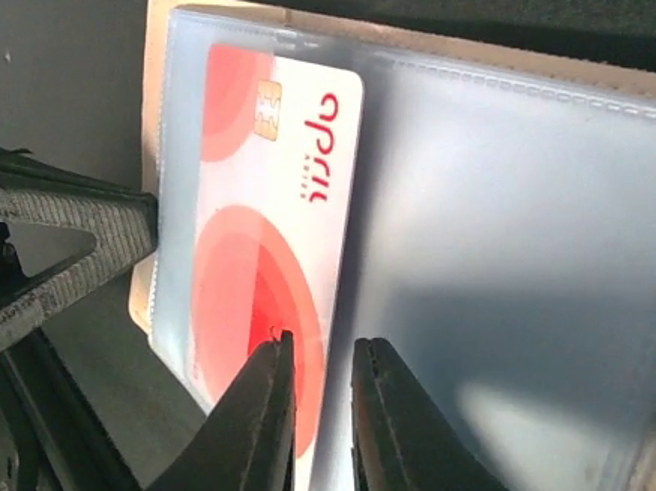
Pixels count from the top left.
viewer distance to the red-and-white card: 11 centimetres
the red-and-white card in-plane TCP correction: left: 1 centimetre and up: 3 centimetres
